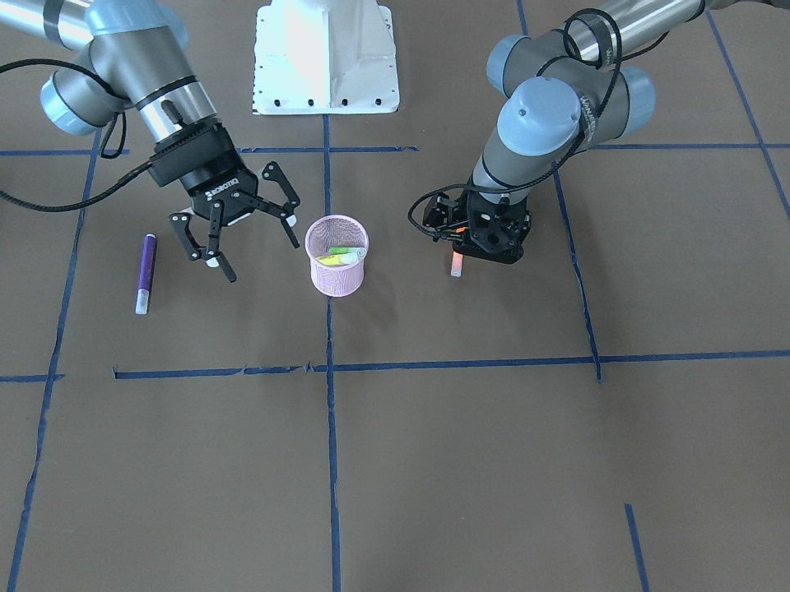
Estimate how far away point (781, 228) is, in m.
0.968
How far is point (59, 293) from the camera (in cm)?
86.8
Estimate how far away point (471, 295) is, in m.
0.893
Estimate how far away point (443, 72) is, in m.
1.076
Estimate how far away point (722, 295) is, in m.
0.918
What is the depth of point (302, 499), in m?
0.759
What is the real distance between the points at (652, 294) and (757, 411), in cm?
22.2
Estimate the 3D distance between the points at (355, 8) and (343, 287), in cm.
47.2
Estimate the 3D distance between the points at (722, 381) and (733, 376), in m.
0.021
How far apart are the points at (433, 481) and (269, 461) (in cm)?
22.6
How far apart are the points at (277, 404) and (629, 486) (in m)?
0.501
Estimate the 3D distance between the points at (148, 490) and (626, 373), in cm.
70.0
